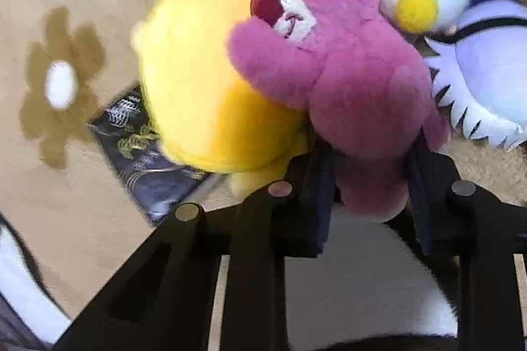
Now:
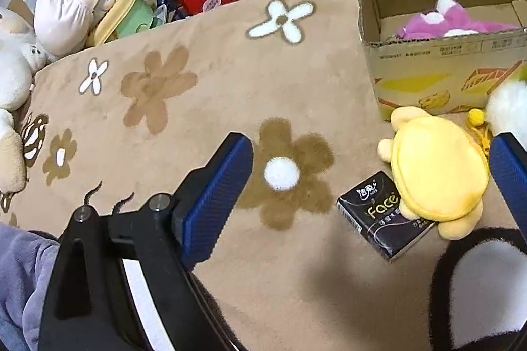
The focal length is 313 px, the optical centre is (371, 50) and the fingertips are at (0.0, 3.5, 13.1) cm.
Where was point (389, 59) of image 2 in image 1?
out of view
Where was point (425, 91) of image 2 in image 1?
out of view
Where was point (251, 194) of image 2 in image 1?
[35, 117]
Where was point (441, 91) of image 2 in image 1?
out of view
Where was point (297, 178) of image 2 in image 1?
[73, 91]
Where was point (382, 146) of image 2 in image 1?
[137, 37]
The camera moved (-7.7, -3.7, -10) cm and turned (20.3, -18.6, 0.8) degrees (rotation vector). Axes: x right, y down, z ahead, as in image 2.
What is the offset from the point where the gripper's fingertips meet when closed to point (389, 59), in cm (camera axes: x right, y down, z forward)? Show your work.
In image 1: out of view, so can't triangulate
Depth ≈ 21.5 cm
Right of the camera = (x − centre x) × depth / focal length = (389 − 371) × 21.5 / 313 = 1.2 cm
Down from the camera = (y − centre y) × depth / focal length = (59 − 50) × 21.5 / 313 = 0.6 cm
From the fingertips = (right, down, depth) − fingertips = (1.2, 0.6, 21.5) − (0.0, 3.5, 13.1) = (1.2, -2.9, 8.4) cm
Between the fingers? no
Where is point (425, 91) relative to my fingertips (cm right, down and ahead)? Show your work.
In image 1: out of view, so can't triangulate
Depth ≈ 24.9 cm
Right of the camera = (x − centre x) × depth / focal length = (425 − 371) × 24.9 / 313 = 4.3 cm
Down from the camera = (y − centre y) × depth / focal length = (91 − 50) × 24.9 / 313 = 3.3 cm
From the fingertips = (right, down, depth) − fingertips = (4.3, 3.3, 24.9) − (0.0, 3.5, 13.1) = (4.3, -0.2, 11.8) cm
Between the fingers? no
